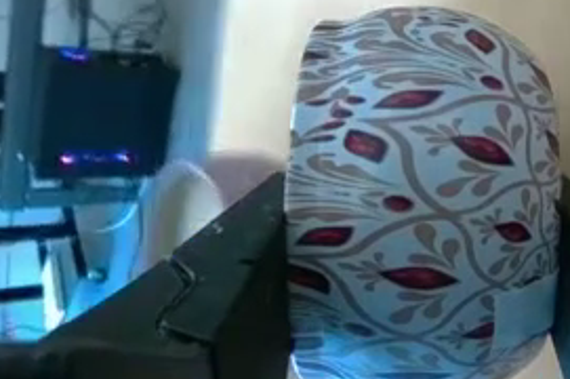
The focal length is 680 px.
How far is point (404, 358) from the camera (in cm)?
8.8
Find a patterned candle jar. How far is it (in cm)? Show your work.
Pixel: (425, 180)
Endpoints: (287, 206), (554, 206)
Size in pixels = 554 - 287 = 267 px
Actual size: about 3.5 cm
Depth = focal length * actual size / size in pixels = 680 * 3.5 / 267 = 8.9 cm
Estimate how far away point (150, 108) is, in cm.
266.3
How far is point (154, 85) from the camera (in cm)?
266.6
